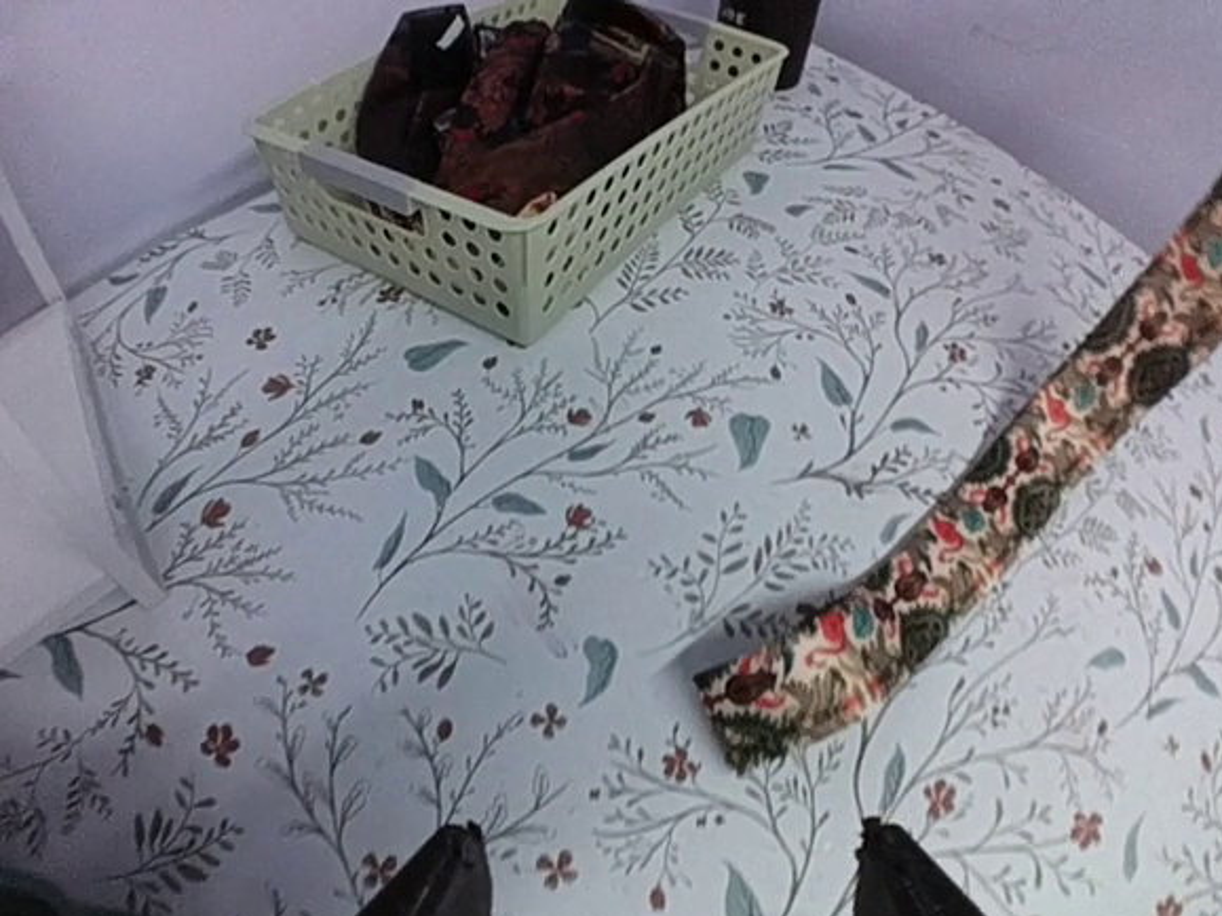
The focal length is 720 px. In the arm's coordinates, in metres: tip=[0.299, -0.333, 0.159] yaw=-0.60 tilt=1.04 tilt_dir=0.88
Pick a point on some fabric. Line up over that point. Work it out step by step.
Fabric: pixel (959, 568)
Going straight down, the gripper lands at: (607, 895)
Error right in the picture ≈ 0.141 m
Error up in the picture ≈ 0.124 m
Picture right, in the arm's axes = (cos(yaw), sin(yaw)) = (cos(-0.60), sin(-0.60)) = (0.825, -0.565)
Picture up, in the arm's axes = (-sin(yaw), cos(yaw)) = (0.565, 0.825)
Move = error right × picture right + error up × picture up = 0.141 × (0.825, -0.565) + 0.124 × (0.565, 0.825) = (0.186, 0.023) m
New position = tip + move = (0.299, -0.333) + (0.186, 0.023) = (0.485, -0.310) m
Distance to move = √(0.186² + 0.023²) = 0.187 m
Lined up already (within 0.02 m)? 0.187 ≥ 0.02, so no
